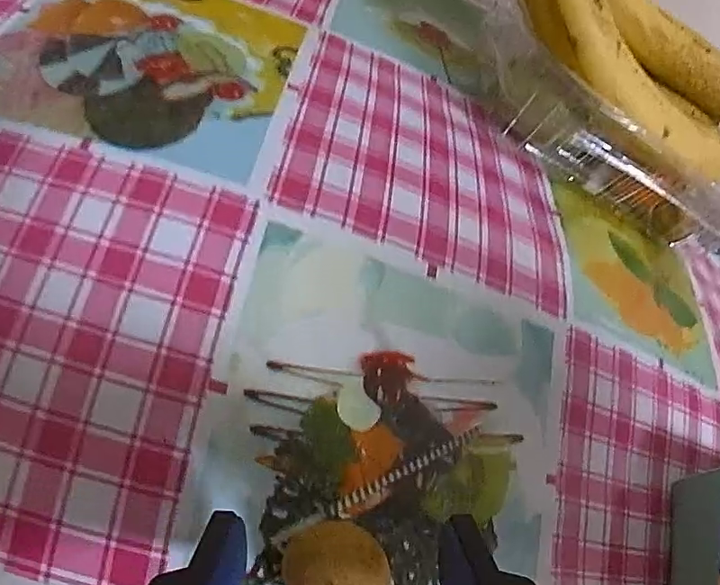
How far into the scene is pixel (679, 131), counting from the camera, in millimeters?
Around 230 millimeters.
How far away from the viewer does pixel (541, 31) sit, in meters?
That's 0.220 meters.
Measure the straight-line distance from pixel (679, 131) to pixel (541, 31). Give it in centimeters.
Straight line: 8.2 centimeters.
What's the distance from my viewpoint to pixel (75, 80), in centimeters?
About 16.8 centimeters.
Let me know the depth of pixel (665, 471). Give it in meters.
Pixel (665, 471) sits about 0.204 meters away.
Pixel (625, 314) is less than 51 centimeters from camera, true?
Yes.
